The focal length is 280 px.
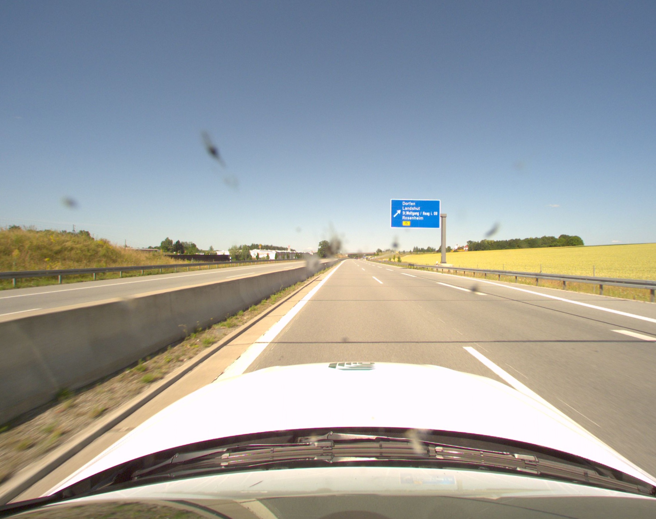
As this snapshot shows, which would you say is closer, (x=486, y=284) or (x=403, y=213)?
(x=486, y=284)

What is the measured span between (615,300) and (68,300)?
1874cm

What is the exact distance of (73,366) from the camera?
3.40 metres

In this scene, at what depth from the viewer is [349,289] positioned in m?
13.4

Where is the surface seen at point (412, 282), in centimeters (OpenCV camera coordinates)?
(526, 140, 1703)

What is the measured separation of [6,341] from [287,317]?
15.9 feet

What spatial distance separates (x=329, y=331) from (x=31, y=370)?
4.19 m

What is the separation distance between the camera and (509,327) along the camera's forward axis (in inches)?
227

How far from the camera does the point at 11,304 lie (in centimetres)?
927

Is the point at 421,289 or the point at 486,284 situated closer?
the point at 421,289

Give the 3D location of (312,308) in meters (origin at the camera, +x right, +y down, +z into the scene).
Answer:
(-0.44, 1.44, 8.55)

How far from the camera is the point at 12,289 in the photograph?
13.7 metres

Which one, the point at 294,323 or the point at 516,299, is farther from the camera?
the point at 516,299

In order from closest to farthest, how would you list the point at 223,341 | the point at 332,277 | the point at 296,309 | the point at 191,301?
1. the point at 223,341
2. the point at 191,301
3. the point at 296,309
4. the point at 332,277

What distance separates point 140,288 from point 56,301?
12.7 ft

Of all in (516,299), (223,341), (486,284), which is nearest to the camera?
(223,341)

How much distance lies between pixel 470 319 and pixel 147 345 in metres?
6.55

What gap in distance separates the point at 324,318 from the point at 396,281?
37.7 feet

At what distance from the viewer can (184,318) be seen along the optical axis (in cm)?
557

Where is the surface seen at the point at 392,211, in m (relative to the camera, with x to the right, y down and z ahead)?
(9.16, -6.63, 38.95)

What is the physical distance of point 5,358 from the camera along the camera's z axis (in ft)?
9.44

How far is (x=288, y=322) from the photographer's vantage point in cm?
682

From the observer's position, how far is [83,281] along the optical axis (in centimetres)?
1742
